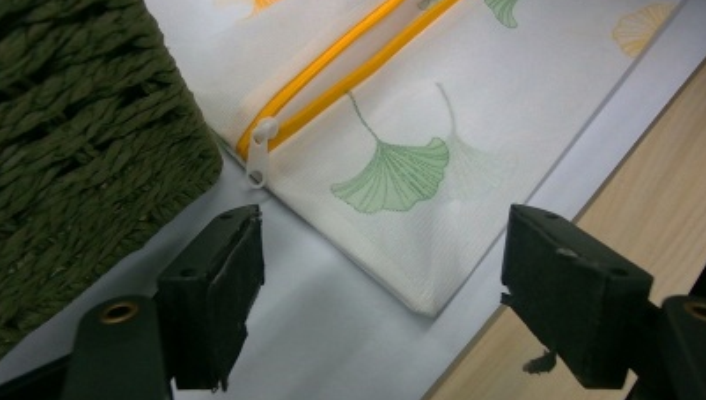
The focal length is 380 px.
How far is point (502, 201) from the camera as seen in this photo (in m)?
0.16

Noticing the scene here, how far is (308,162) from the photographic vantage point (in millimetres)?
157

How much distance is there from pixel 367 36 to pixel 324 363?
149 millimetres

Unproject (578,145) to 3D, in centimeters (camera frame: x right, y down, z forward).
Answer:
(10.4, -2.5, 17.5)

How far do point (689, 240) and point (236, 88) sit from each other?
209 mm

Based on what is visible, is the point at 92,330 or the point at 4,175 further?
the point at 4,175

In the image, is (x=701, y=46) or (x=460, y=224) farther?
(x=701, y=46)

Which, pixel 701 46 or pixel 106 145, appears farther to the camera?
pixel 701 46

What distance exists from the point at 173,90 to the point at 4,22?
0.04 metres

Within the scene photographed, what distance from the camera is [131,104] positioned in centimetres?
9.5

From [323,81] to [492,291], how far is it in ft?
0.38

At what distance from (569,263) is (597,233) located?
0.350 ft

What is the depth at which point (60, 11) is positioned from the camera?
7.1cm

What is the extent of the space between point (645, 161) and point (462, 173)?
0.307 ft

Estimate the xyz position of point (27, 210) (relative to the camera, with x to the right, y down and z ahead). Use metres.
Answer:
(-0.080, 0.003, 0.093)

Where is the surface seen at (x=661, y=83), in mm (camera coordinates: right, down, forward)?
(160, -60, 196)

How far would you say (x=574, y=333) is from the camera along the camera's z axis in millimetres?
73

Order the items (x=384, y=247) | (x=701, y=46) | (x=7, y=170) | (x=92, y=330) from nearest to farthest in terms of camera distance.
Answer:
(x=92, y=330), (x=7, y=170), (x=384, y=247), (x=701, y=46)

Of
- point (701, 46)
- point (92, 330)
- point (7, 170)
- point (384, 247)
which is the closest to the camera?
point (92, 330)

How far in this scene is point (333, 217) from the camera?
14.8cm

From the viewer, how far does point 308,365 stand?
0.423 ft

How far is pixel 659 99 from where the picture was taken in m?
0.19

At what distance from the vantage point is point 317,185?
0.500 ft
